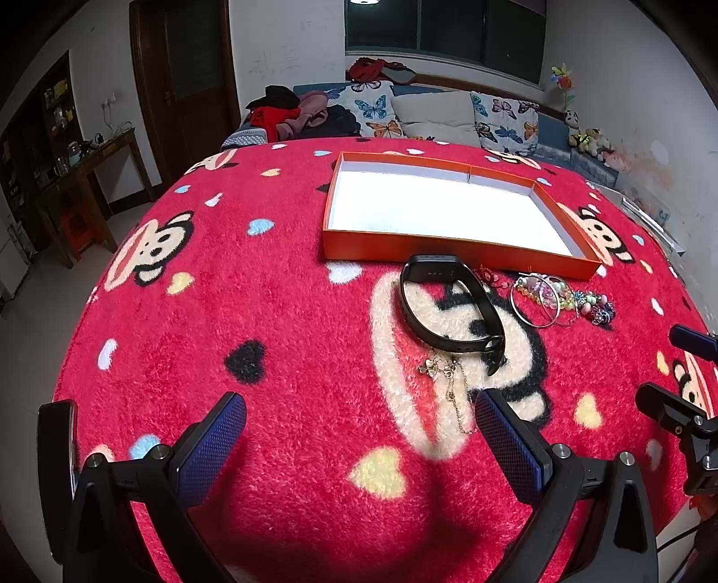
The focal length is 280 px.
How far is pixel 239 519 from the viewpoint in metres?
0.109

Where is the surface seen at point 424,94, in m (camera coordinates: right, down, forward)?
(0.425, -1.421, 1.353)

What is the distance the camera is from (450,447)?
139 mm

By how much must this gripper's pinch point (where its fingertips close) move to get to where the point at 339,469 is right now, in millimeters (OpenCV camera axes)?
(-11, 51, 2)

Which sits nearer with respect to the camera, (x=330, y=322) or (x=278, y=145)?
(x=330, y=322)

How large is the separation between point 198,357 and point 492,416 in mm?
187

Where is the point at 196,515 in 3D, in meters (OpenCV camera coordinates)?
(-0.095, 0.119, 0.106)

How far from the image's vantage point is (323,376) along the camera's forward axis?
0.168 metres

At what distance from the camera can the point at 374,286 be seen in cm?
21.6

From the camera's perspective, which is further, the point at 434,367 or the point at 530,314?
the point at 530,314

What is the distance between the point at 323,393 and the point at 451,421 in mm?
79

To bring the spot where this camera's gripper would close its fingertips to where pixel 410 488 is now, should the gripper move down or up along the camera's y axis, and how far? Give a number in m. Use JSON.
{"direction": "down", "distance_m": 0.060}

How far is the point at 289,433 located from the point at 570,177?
728 mm

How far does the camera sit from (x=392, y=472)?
132mm

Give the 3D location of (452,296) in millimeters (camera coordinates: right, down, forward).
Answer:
(74, -12, 211)

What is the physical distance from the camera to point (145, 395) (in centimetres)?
15.1

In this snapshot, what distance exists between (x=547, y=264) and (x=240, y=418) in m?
0.281

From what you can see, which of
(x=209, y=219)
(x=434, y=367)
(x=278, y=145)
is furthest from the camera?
(x=278, y=145)

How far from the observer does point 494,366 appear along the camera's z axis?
0.168 meters

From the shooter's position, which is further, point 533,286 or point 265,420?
point 533,286

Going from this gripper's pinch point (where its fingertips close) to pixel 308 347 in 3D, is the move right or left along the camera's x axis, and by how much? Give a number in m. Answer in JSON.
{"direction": "left", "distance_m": 0.034}

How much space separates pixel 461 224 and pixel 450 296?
113 millimetres

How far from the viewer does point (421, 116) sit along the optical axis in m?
1.432

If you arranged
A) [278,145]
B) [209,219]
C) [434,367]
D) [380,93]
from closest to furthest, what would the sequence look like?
1. [434,367]
2. [209,219]
3. [278,145]
4. [380,93]

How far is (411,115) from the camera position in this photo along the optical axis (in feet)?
4.701

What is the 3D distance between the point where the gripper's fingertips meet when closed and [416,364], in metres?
0.057

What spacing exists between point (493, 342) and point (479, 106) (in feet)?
6.500
